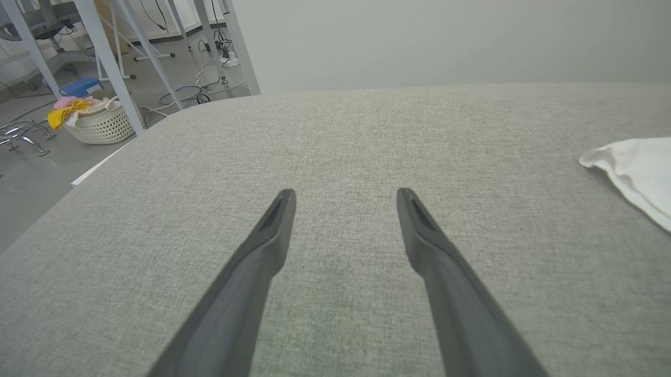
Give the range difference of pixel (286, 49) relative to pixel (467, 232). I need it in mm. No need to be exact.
397 millimeters.
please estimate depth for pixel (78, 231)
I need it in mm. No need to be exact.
190 millimeters.
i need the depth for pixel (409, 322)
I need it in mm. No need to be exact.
112 millimeters.
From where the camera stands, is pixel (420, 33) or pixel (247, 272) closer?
Pixel (247, 272).
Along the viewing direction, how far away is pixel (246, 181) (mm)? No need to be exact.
197 millimeters.
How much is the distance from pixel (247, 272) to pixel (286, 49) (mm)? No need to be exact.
561 millimeters.
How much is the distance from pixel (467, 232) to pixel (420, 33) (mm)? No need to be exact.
455 millimeters.
